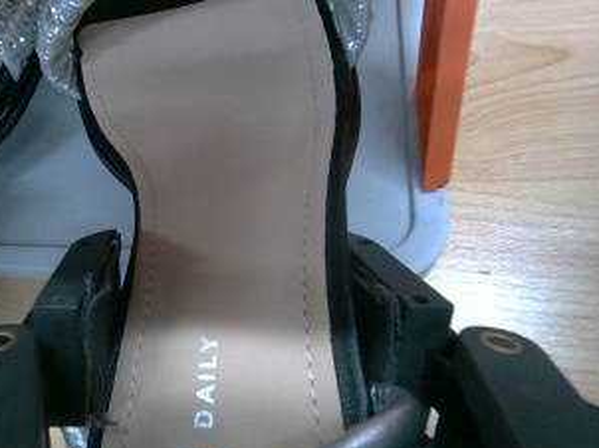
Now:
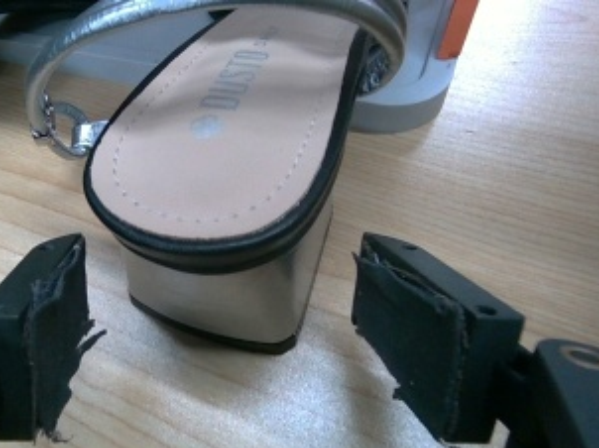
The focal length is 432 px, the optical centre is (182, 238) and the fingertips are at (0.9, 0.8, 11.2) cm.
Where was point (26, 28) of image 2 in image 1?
out of view
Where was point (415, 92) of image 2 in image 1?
[414, 257]
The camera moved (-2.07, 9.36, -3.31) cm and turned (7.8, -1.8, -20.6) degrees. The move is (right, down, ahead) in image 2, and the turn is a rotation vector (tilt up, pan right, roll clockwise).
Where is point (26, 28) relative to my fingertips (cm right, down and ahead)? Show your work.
In image 1: out of view, so can't triangulate
Depth ≈ 21.2 cm
Right of the camera = (x - centre x) × depth / focal length = (26 - 182) × 21.2 / 432 = -7.7 cm
Down from the camera = (y - centre y) × depth / focal length = (28 - 238) × 21.2 / 432 = -10.3 cm
Offset = (right, down, depth) - fingertips = (-7.7, -10.3, 21.2) - (0.9, 0.8, 11.2) = (-8.6, -11.1, 10.0) cm
Is that point where the fingertips would close? no
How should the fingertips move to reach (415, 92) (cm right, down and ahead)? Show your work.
In image 1: (414, 257)
Lens distortion: small
Corrected for the turn = (414, 257) rotated by (-7.8, 1.8, 20.6) degrees = (405, 404)
Disparity in y = 404 - 92 = 312 px
Pixels from centre = 404 - 238 = 166 px
Depth = (focal length × move down - pixels from centre × move ahead) / disparity = (432 × 9.36 - 166 × (-3.31)) / 312 = (4043.52 - (-549.46)) / 312 = 4592.98 / 312 = 14.7 cm
Right of the camera = (x - centre x) × depth / focal length = (415 - 182) × 14.7 / 432 = 7.9 cm
Down from the camera = (y - centre y) × depth / focal length = (92 - 238) × 14.7 / 432 = -5.0 cm
Offset = (right, down, depth) - fingertips = (7.9, -5.0, 14.7) - (0.9, 0.8, 11.2) = (7.0, -5.8, 3.5) cm
Is that point where the fingertips would close? no
